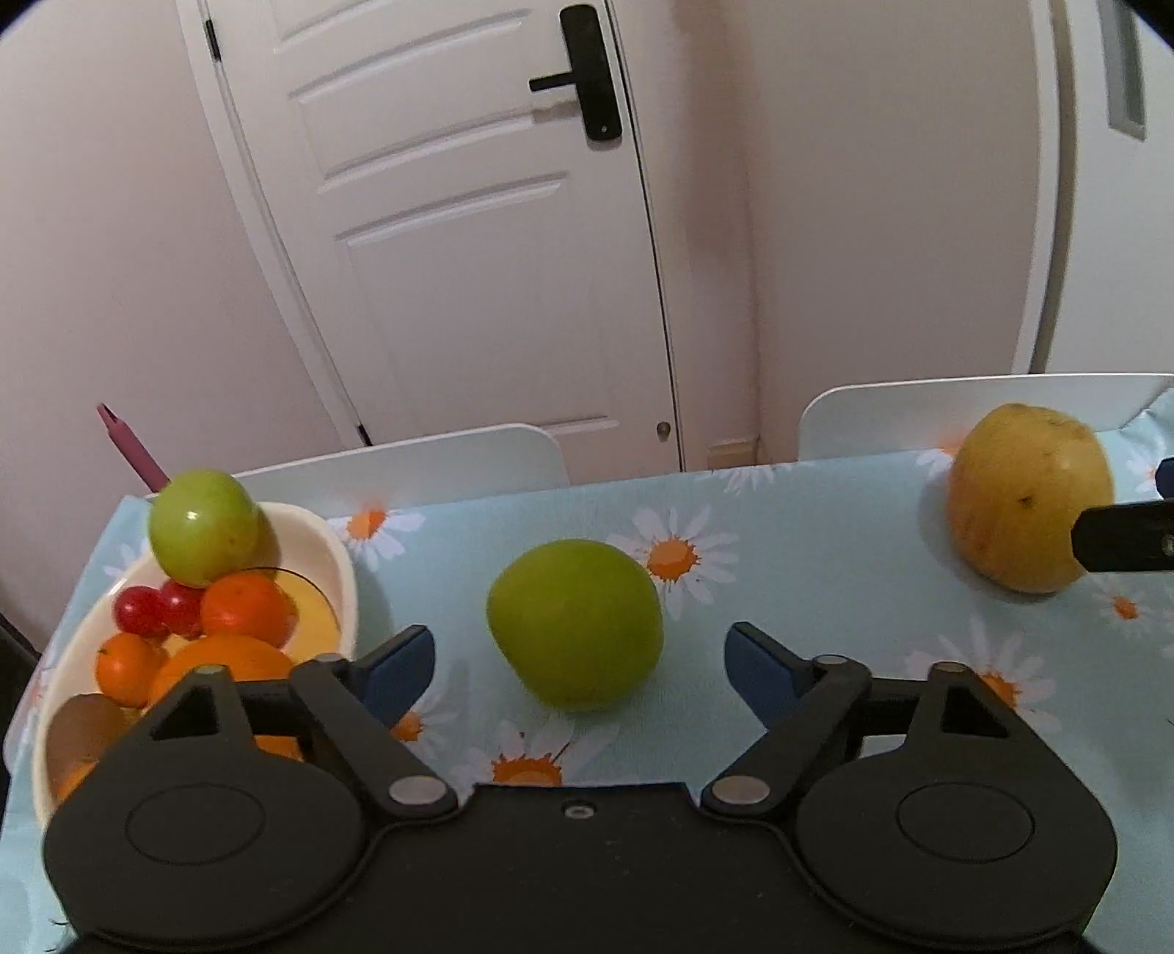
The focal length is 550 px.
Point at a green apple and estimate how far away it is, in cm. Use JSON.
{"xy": [572, 610], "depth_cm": 14.2}
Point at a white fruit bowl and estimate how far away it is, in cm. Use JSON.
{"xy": [299, 544], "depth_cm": 22.2}
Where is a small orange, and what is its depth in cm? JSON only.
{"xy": [242, 604], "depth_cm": 18.8}
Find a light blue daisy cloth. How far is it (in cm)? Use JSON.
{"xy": [833, 555], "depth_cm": 19.3}
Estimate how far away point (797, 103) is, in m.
0.501
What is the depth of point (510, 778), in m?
0.157
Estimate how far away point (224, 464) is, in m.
0.881
